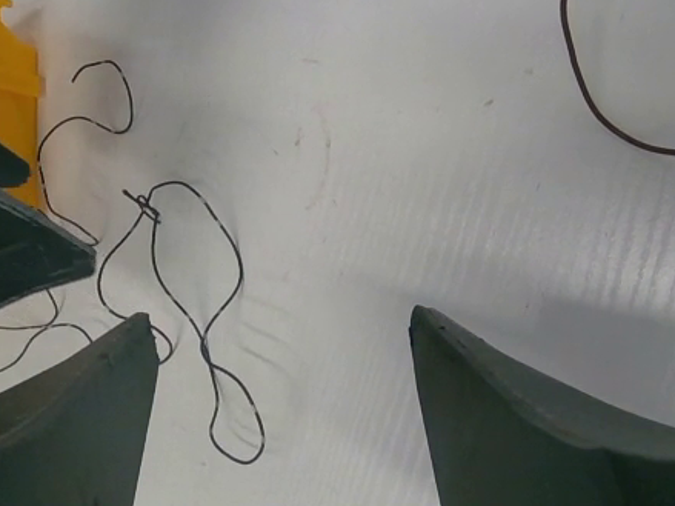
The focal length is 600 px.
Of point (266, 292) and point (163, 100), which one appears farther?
point (163, 100)

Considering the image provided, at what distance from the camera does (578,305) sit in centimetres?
20.1

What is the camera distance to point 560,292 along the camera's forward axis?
0.669 ft

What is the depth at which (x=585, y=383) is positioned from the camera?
19.8 centimetres

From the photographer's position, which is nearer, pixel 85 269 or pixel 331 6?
pixel 85 269

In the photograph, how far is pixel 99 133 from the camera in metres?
0.35

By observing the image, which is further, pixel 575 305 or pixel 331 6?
pixel 331 6

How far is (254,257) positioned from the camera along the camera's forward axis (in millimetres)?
278

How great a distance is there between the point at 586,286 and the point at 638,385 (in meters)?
0.03

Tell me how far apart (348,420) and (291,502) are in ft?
0.16

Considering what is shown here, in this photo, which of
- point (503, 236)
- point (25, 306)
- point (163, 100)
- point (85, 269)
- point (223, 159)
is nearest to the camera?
point (503, 236)

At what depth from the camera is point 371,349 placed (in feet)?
0.79

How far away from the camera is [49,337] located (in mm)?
370

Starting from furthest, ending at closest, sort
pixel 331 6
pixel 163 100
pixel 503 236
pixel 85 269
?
pixel 163 100 > pixel 331 6 > pixel 85 269 > pixel 503 236

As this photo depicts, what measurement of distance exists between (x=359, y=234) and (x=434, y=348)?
12.1cm

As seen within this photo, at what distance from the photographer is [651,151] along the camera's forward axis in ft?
0.63

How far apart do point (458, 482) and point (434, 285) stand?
0.392 ft

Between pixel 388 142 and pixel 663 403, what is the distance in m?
0.13

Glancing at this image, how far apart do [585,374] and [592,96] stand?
0.296ft

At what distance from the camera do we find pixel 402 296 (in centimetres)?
23.5

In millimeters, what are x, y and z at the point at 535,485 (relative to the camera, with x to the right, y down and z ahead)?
(25, 30, 79)

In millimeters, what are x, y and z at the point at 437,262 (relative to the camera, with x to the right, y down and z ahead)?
(37, 3, 228)

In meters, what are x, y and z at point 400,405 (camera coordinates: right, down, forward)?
(0.024, 0.059, 0.234)
